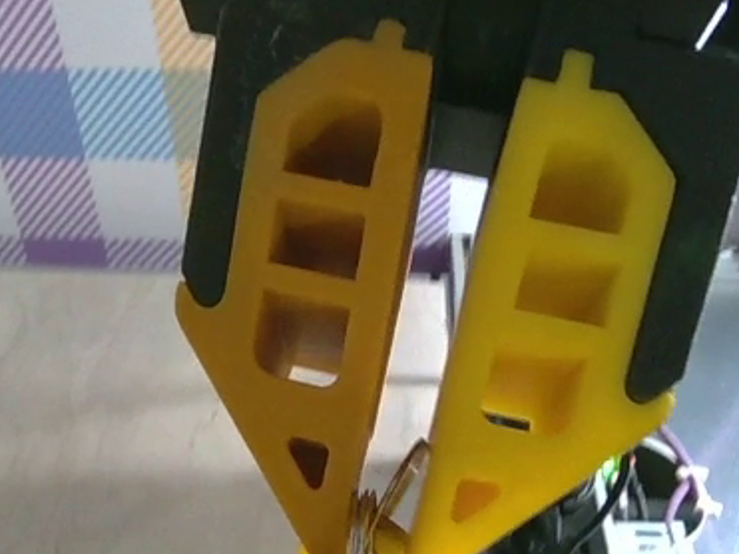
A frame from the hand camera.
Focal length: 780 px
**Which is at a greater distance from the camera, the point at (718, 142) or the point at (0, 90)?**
the point at (0, 90)

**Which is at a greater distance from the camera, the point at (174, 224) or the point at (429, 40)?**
the point at (174, 224)

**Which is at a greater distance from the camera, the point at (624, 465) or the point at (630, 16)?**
the point at (624, 465)

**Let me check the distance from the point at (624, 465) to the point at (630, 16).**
439 mm

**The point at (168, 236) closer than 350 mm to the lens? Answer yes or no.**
no

